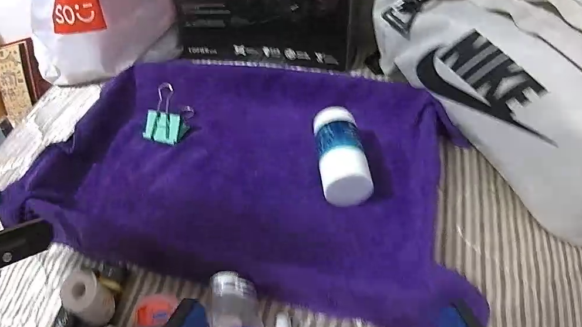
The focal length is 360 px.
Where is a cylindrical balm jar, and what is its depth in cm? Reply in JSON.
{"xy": [345, 168], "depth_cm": 24.8}
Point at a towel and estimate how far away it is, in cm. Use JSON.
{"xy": [234, 198], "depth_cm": 27.4}
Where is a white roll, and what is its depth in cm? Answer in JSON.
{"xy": [83, 296], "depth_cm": 18.4}
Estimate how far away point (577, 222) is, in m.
0.230
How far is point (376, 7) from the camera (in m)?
0.330
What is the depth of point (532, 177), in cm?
24.5
